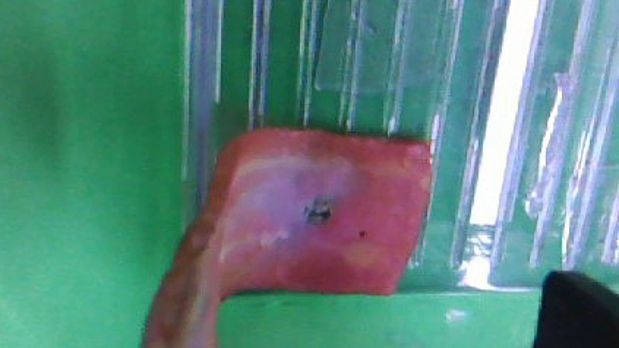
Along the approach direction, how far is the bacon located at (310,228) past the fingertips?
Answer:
That'd be 5.7 centimeters.
